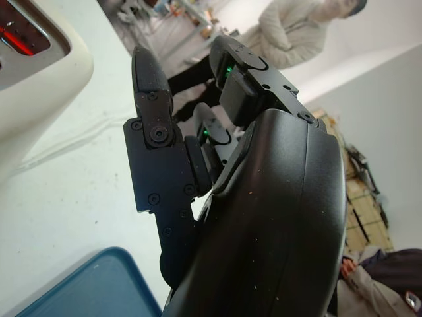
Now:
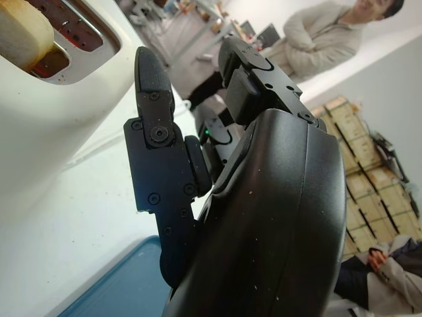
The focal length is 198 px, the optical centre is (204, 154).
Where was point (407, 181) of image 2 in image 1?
[377, 192]
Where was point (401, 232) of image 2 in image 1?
[371, 241]
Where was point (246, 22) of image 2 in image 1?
[236, 30]
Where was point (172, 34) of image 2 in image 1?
[161, 35]
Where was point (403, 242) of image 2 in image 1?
[373, 252]
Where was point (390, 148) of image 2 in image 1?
[363, 161]
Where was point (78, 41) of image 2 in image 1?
[26, 42]
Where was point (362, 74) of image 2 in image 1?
[340, 89]
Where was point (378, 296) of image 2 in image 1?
[347, 303]
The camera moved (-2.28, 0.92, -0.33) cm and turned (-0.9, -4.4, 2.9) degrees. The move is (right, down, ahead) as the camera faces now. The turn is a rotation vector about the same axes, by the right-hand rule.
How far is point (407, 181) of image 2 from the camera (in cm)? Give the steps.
Same point in image 1: (377, 192)
Lens distortion: too large to triangulate
Depth ~ 232.5 cm
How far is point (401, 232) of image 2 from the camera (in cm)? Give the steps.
Same point in image 1: (371, 241)
Lens distortion: too large to triangulate
Depth ~ 227.3 cm
